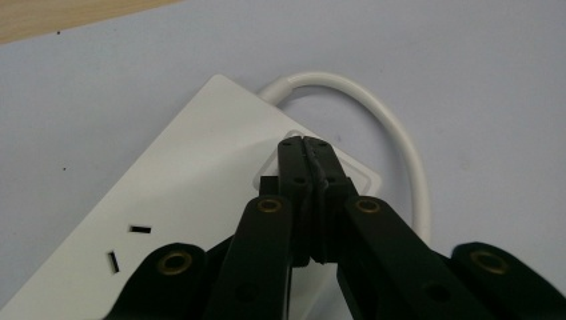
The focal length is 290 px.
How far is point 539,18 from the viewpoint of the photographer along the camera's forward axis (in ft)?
0.59

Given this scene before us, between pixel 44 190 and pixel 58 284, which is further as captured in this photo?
pixel 44 190

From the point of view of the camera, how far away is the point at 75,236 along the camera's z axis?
10.3 centimetres

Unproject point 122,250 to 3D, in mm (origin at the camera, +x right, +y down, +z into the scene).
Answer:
(-57, 32, 102)

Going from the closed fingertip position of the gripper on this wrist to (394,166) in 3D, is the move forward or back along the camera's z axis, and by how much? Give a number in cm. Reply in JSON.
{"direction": "forward", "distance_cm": 3.0}

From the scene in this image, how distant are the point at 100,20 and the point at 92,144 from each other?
74 mm

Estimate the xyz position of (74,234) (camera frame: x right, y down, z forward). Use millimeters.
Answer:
(-75, 26, 103)

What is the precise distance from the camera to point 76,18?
0.533 ft

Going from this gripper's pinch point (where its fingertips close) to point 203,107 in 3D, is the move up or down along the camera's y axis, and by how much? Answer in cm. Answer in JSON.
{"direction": "up", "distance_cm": 3.0}

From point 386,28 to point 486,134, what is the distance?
8.1cm

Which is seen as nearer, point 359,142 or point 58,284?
point 58,284

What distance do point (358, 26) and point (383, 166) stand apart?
0.09 meters

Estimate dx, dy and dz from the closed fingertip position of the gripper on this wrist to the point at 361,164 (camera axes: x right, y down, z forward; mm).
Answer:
(22, -6, 3)

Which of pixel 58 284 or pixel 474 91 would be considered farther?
pixel 474 91

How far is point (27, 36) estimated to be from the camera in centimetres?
15.4

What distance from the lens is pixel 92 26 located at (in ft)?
0.52

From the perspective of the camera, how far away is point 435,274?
0.05 meters

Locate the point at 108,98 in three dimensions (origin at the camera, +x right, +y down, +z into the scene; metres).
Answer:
(-0.088, -0.032, 0.145)

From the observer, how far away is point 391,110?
0.15 meters

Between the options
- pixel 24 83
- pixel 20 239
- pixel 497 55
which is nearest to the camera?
pixel 20 239

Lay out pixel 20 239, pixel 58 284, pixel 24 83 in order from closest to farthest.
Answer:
1. pixel 58 284
2. pixel 20 239
3. pixel 24 83

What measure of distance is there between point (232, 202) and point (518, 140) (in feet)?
0.50

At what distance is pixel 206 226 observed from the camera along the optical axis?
0.11 m

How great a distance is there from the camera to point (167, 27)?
16.1cm

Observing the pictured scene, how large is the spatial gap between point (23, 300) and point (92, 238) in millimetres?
27

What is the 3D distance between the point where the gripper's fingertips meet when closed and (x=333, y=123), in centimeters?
4.7

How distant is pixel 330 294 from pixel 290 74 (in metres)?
0.11
